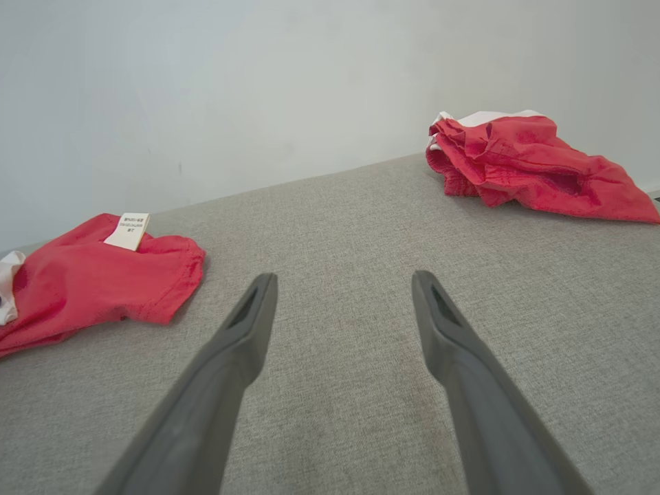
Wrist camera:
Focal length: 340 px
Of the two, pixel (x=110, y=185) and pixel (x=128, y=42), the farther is pixel (x=110, y=185).
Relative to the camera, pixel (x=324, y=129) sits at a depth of 0.571m.
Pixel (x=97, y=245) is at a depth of 0.250m.
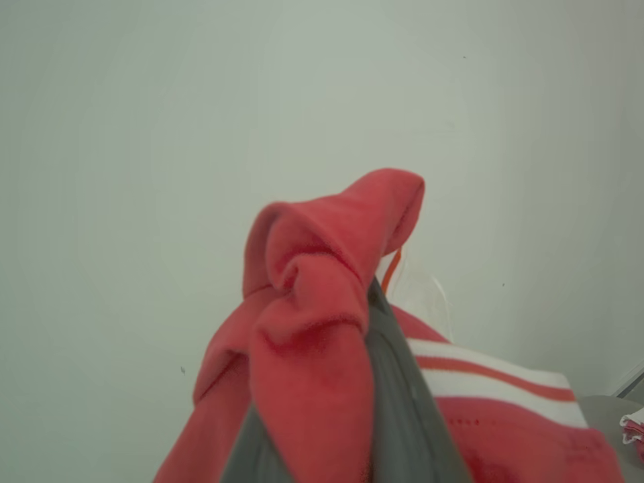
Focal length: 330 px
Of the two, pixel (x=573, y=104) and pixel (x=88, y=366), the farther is pixel (x=573, y=104).
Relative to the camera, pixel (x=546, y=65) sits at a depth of 0.660m.
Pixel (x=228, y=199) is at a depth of 0.398m.
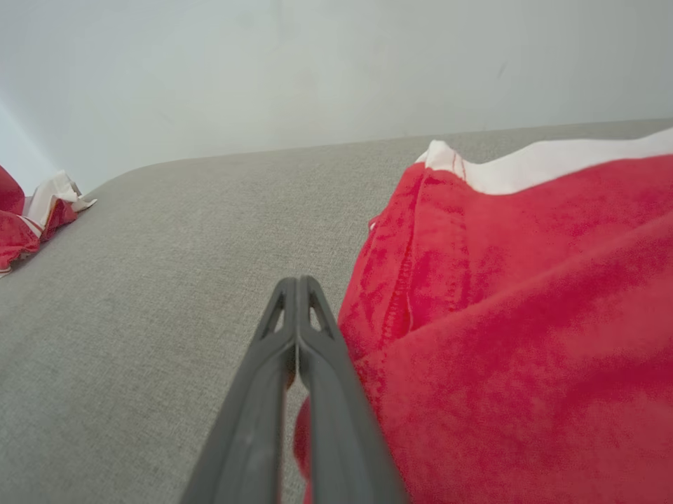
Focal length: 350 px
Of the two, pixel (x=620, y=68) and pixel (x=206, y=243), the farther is pixel (x=620, y=68).
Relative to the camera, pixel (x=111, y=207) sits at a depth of 0.407m.
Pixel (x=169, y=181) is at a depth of 0.412m.
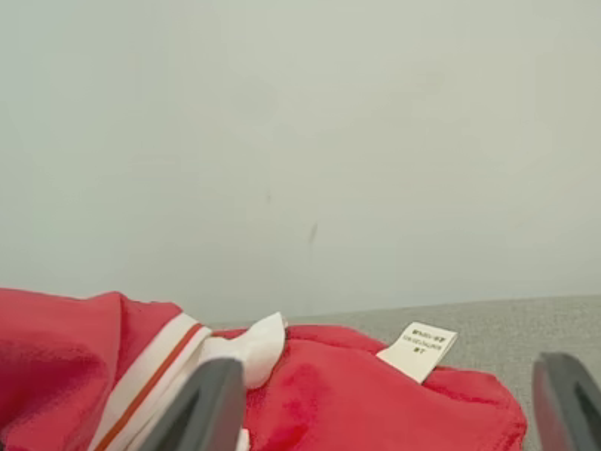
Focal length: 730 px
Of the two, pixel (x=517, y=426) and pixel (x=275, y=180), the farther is pixel (x=275, y=180).
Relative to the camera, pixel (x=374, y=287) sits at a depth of 0.655m.
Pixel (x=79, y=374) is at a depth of 0.272m.
